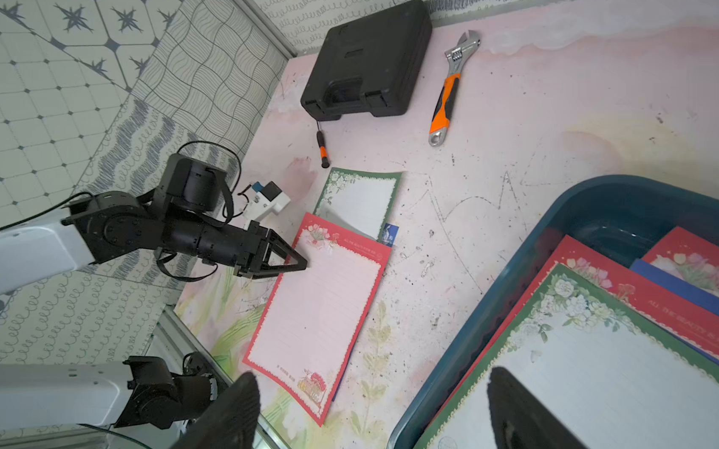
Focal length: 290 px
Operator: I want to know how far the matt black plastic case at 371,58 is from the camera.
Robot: 502 millimetres
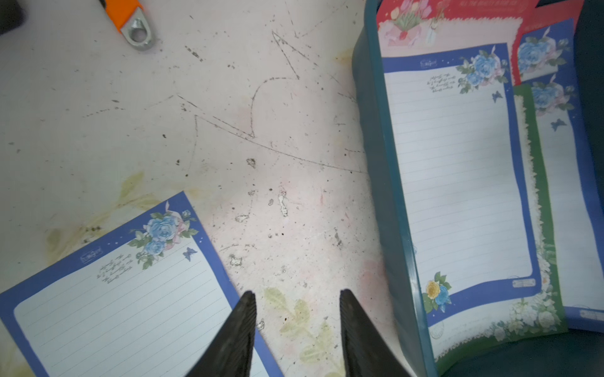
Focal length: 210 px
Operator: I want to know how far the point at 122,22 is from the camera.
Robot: 181 millimetres
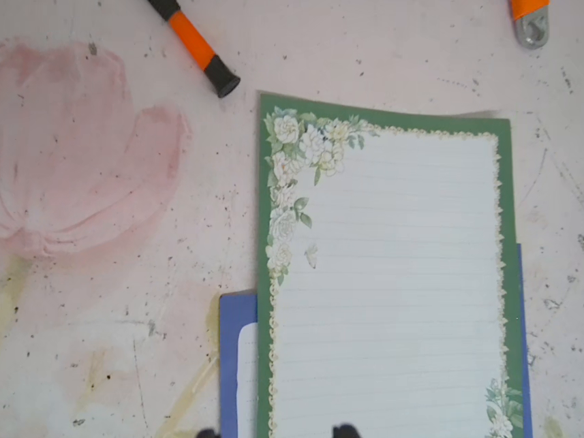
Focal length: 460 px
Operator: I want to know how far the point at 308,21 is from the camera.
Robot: 277 millimetres
